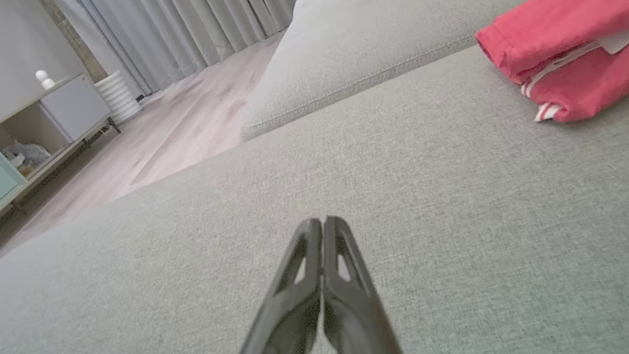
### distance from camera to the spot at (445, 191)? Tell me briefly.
Depth: 0.235 m.

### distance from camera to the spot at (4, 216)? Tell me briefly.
Depth: 2.332 m.

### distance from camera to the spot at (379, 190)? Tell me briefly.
Depth: 0.262 m.

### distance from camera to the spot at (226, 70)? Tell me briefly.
Depth: 3.217 m.

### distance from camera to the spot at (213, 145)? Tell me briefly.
Depth: 1.814 m.

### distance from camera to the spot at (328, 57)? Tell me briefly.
Depth: 0.696 m.

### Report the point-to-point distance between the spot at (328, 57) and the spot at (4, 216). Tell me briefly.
Somewhere around 2.495 m.

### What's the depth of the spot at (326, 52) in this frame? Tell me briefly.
Roughly 0.717 m from the viewpoint.

